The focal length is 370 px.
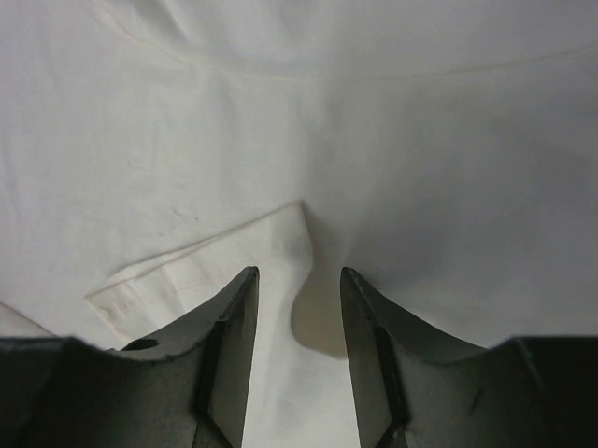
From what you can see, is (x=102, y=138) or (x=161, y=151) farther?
(x=102, y=138)

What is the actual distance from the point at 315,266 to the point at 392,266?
35mm

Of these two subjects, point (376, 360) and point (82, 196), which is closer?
point (376, 360)

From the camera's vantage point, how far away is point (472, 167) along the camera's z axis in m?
0.113

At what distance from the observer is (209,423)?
72 mm

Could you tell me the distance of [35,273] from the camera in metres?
0.322

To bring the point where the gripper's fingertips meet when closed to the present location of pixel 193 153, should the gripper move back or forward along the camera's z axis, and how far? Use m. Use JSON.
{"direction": "forward", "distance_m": 0.022}

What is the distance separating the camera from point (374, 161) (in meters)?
0.128

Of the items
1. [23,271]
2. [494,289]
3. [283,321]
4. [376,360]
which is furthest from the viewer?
[23,271]

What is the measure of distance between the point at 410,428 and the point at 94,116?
213mm

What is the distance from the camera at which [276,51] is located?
0.434 ft

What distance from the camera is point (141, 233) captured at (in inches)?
8.50

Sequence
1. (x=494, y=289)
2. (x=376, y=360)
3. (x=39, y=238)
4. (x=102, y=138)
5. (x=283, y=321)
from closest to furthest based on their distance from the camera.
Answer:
(x=376, y=360) → (x=494, y=289) → (x=283, y=321) → (x=102, y=138) → (x=39, y=238)

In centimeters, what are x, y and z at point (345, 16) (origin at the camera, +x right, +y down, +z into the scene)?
(1.4, -6.8, 11.6)

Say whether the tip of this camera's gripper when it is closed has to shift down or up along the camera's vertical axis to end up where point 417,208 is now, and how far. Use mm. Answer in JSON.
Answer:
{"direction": "up", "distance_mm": 26}

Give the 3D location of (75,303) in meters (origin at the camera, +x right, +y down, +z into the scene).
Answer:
(-0.190, 0.063, 0.302)

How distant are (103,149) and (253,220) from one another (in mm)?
107

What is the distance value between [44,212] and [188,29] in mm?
204

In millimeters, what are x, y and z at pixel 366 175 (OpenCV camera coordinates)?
(23, -19, 132)

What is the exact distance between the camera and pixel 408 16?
0.107m

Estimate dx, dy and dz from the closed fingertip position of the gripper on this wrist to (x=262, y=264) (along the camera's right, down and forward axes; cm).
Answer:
(-1.8, -0.2, 2.5)

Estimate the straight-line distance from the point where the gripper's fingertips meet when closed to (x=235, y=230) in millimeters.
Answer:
44

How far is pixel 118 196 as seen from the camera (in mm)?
214

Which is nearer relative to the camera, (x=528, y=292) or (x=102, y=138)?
(x=528, y=292)

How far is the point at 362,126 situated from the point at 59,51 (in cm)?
17.7

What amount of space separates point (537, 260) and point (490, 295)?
0.019 m

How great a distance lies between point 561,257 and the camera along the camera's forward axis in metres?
0.109
